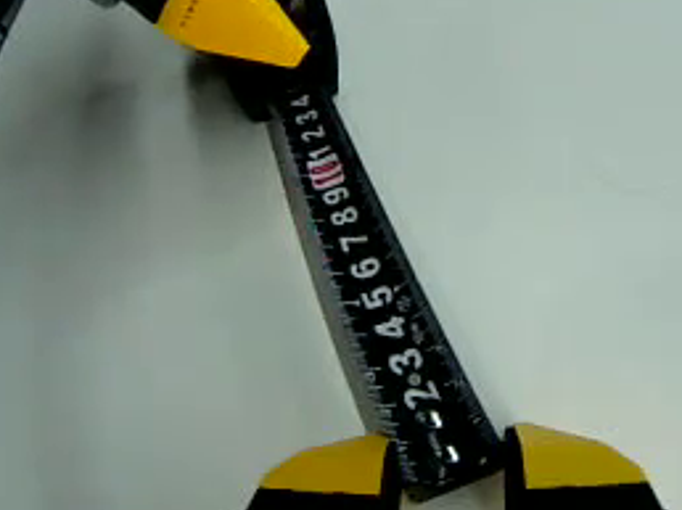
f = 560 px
Could you tell me how far apart the point at <551, 112> and the point at <474, 199> really are? No need to be exact. The point at <551, 112> and the point at <474, 199> are 0.05 metres apart.
Let me check the distance from the point at <88, 59> to the point at <680, 151>. No need to be exact. As the crow flies, the point at <88, 59> to the point at <680, 151> is 0.29 metres.
Please compare the point at <88, 59> and the point at <500, 43> and say which is nearer to the camera. Out of the point at <88, 59> and the point at <500, 43>, closest to the camera is the point at <500, 43>.
how far away is the point at <680, 151> from the camera in this shot
No need to be exact. The distance from the camera to the point at <680, 151> is 0.16 metres.
distance the point at <418, 281> and the point at <500, 43>
No need to be exact. Going straight from the point at <418, 281> to the point at <500, 43> covers 0.11 metres.
Determine whether the point at <70, 402> is located at a distance greater than 0.3 metres from the camera. (yes/no) no
